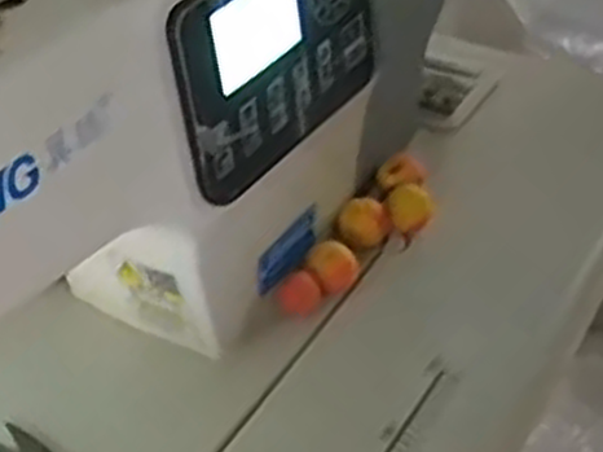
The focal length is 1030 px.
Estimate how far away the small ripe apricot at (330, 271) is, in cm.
58.5
